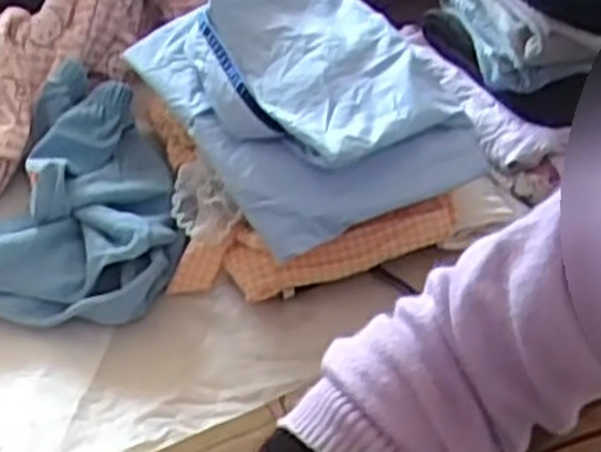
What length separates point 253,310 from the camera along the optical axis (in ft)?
2.504

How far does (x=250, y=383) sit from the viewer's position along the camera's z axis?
70.4 cm

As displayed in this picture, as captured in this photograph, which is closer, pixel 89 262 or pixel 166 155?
pixel 89 262

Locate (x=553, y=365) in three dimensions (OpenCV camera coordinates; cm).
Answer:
(11.2, 6.2, 41.0)

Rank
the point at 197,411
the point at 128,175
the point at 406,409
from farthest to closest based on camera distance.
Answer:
the point at 128,175
the point at 197,411
the point at 406,409

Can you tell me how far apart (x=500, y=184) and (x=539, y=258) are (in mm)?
446

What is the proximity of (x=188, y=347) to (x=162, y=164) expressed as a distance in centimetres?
20.0

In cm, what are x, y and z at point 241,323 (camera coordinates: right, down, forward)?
(-4.8, 8.0, 75.5)

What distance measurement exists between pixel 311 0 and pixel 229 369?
1.132 feet

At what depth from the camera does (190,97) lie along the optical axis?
0.766 meters

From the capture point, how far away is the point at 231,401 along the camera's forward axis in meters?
0.692

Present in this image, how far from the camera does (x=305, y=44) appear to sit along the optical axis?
2.565ft

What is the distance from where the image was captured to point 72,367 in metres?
0.716

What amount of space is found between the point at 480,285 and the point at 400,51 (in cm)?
40.5

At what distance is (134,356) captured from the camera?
73.5 cm

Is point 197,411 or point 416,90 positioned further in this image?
point 416,90

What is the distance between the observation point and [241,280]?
30.10 inches

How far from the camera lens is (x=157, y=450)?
0.660 metres

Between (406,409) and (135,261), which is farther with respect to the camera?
(135,261)

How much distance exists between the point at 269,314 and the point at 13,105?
309mm

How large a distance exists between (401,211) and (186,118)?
0.625 feet

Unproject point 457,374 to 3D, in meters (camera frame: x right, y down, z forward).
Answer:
(0.073, 0.070, 0.432)

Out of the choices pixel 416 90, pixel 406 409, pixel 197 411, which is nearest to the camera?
pixel 406 409
